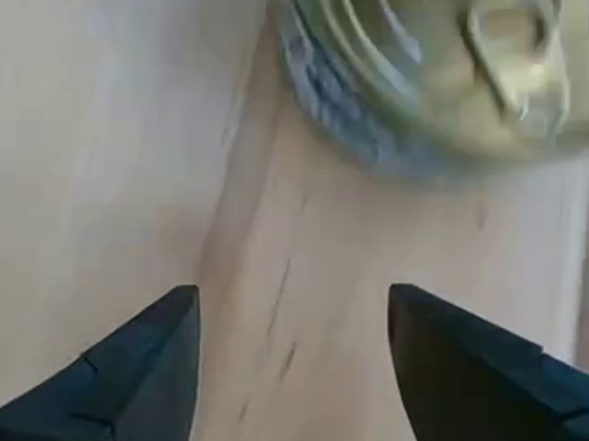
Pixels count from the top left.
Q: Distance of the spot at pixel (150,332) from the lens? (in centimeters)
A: 8.1 cm.
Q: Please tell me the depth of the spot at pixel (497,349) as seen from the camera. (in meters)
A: 0.080 m.
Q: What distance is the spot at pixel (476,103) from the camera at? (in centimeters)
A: 12.2 cm.
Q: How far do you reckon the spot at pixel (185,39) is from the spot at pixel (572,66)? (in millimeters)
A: 88 mm.
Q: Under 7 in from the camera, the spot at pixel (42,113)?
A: Yes.
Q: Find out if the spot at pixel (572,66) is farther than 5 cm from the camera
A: Yes.
